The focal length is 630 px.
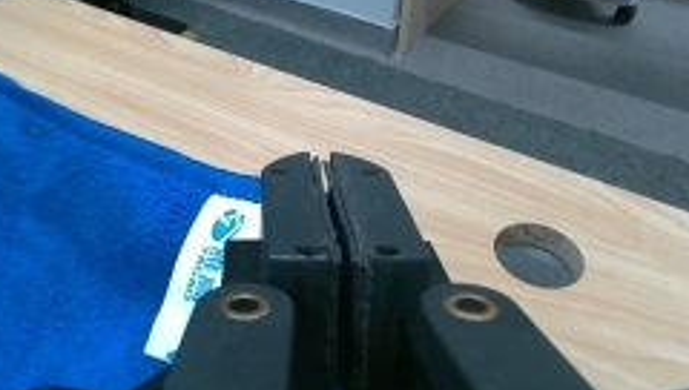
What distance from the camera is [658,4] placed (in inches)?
74.66

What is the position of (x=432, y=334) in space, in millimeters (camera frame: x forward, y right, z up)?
(68, 9, -15)

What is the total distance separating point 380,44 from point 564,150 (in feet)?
1.77

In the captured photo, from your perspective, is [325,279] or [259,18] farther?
[259,18]

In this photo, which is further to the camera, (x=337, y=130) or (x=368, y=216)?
(x=337, y=130)

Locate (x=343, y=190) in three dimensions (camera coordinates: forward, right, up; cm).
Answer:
(9.5, -0.1, 0.1)

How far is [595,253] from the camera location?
0.38m

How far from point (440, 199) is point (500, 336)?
341 mm

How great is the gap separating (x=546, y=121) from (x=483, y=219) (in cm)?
113.8

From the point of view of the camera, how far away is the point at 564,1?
1886 mm

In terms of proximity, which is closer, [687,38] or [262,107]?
[262,107]

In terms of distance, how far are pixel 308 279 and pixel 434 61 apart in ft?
5.24

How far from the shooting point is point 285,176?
99mm

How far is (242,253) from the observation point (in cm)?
8.9

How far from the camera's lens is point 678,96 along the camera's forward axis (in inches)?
61.37

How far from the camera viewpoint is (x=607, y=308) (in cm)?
35.3

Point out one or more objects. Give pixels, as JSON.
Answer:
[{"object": "label", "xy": [199, 279]}]

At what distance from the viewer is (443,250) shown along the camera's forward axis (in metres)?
0.37
